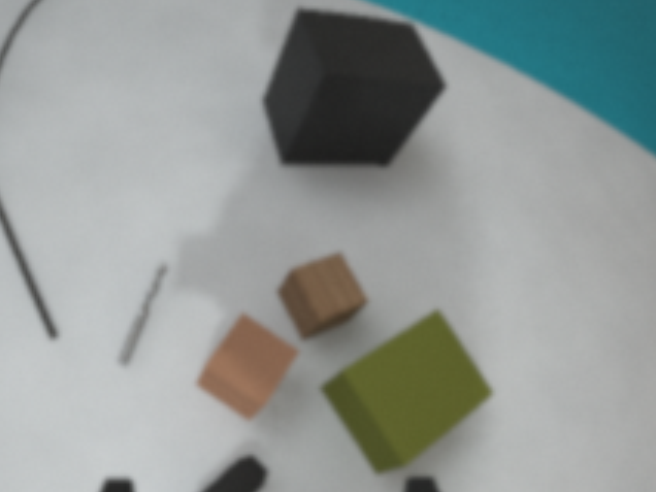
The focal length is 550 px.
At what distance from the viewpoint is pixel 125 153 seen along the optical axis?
310 millimetres

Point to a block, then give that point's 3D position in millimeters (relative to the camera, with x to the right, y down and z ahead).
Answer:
[406,394], at (39, 71, 259)

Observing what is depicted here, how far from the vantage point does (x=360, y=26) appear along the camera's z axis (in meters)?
0.311

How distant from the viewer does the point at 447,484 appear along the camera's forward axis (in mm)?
277

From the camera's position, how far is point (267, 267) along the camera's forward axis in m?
0.304

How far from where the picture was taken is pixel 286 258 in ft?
1.019

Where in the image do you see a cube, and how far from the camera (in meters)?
(246, 366), 0.238 meters
